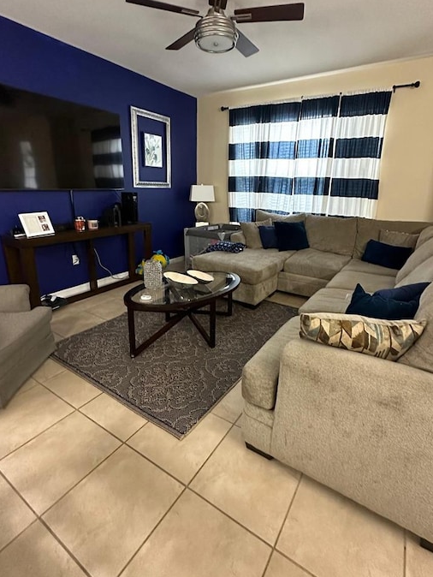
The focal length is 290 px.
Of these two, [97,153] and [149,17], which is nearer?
[149,17]

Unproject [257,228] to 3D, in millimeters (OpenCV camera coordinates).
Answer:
(524, -795, 3600)

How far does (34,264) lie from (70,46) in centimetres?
221

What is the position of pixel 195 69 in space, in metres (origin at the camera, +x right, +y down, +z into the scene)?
(-0.25, -2.66, 3.23)

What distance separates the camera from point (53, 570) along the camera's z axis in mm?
1118

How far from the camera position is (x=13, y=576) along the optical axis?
3.61 feet

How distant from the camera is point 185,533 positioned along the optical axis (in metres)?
1.21

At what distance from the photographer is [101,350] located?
7.57ft

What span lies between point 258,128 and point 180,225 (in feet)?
6.24

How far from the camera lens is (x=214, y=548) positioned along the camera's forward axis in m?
1.16

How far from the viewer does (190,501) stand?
51.6 inches

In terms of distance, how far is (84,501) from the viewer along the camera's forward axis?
132 centimetres

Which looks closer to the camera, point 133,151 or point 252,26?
point 252,26

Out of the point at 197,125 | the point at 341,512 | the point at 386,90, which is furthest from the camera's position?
the point at 197,125

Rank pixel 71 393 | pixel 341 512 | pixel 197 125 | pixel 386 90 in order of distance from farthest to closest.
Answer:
pixel 197 125 > pixel 386 90 > pixel 71 393 > pixel 341 512

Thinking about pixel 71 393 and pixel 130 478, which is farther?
pixel 71 393

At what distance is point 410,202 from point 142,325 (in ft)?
10.8

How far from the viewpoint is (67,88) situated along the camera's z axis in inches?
110

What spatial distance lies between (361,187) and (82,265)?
3490mm

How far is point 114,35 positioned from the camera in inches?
97.7

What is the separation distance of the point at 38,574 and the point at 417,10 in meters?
3.87

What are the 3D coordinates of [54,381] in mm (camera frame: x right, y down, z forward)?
(-1055, 585, 2000)

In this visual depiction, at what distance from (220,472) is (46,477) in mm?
778
